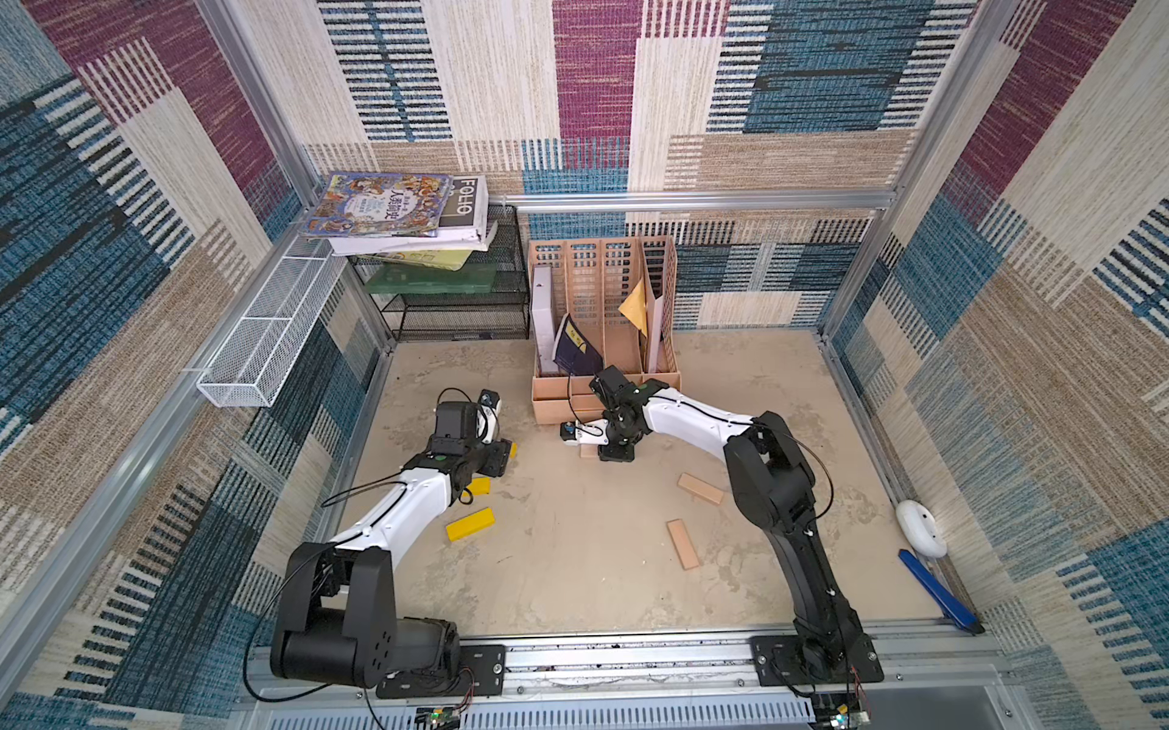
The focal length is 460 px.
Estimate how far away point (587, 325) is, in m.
1.245
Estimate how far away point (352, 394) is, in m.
1.114
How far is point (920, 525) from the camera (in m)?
0.852
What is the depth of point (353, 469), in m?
1.001
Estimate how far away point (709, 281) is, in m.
1.163
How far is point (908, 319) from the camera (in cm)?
96.0
